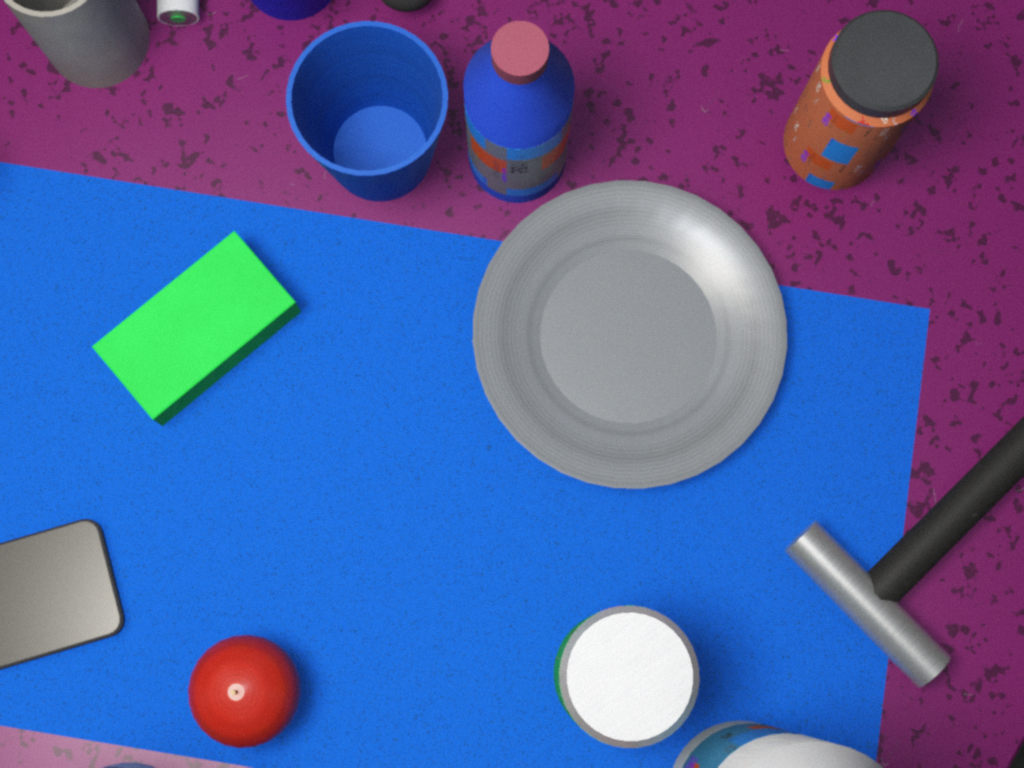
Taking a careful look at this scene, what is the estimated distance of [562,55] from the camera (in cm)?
86.7

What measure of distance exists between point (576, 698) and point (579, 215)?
305mm

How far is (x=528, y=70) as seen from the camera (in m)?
0.812

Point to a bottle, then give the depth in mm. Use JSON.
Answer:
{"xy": [518, 113], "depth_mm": 847}

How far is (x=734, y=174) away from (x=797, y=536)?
229 mm

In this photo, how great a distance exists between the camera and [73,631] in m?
0.931

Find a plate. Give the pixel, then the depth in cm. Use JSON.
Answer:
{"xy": [629, 334], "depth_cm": 96.7}

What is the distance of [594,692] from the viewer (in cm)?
82.6

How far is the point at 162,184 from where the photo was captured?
986 mm

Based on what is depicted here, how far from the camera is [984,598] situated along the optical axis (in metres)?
0.945

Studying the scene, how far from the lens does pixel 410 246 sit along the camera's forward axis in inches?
38.58

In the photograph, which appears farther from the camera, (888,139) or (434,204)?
(434,204)

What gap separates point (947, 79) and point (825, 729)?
41.3 cm

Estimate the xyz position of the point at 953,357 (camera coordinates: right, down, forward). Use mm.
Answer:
(272, -16, 970)

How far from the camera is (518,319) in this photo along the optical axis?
96.2cm

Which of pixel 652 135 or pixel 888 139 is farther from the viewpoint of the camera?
pixel 652 135

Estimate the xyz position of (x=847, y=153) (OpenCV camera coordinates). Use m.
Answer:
(0.194, -0.133, 0.913)

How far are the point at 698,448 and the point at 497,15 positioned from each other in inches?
12.03
